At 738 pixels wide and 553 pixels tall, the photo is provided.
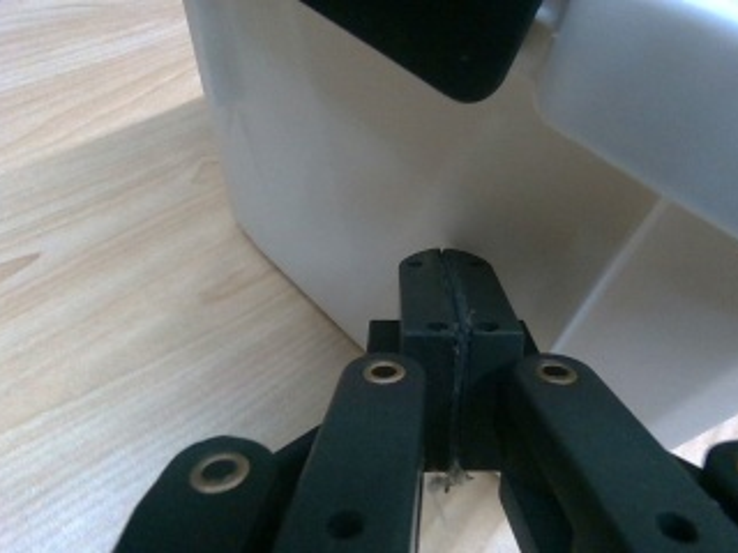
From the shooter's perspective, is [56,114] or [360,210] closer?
[360,210]

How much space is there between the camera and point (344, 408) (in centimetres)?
6.5

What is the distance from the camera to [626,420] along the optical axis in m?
0.061

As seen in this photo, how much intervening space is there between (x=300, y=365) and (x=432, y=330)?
0.316 ft

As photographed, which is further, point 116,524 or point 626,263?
point 116,524

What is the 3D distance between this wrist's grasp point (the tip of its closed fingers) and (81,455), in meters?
0.111

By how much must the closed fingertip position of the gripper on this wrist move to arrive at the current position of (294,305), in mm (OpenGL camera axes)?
(-42, -3, -69)

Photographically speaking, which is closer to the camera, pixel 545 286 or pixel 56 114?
pixel 545 286

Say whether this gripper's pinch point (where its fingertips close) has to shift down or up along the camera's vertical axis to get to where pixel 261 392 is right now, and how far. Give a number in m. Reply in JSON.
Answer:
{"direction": "down", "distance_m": 0.029}

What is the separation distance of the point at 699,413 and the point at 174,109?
247 millimetres

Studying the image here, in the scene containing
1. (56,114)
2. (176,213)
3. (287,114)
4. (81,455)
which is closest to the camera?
(287,114)

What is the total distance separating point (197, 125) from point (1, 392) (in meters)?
0.140

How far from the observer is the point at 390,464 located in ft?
0.184

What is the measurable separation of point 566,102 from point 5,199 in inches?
8.65

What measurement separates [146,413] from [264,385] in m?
0.035

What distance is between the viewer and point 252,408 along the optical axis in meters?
0.157

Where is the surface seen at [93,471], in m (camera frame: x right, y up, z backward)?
(-0.077, -0.054, -0.143)

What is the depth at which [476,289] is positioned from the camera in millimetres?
88

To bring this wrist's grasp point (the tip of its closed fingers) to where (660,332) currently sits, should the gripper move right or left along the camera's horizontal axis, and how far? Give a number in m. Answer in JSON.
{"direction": "right", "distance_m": 0.033}

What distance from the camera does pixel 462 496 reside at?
5.65 inches

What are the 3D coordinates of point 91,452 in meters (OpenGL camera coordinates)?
(-0.079, -0.050, -0.146)

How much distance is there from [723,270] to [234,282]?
0.508 feet

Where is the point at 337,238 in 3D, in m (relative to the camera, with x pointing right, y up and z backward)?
(-0.009, 0.011, -0.144)

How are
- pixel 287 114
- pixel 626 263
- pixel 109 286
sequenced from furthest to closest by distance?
pixel 109 286 → pixel 287 114 → pixel 626 263

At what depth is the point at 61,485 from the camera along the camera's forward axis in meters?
0.140

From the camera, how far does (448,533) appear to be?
138mm

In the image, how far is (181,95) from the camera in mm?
256
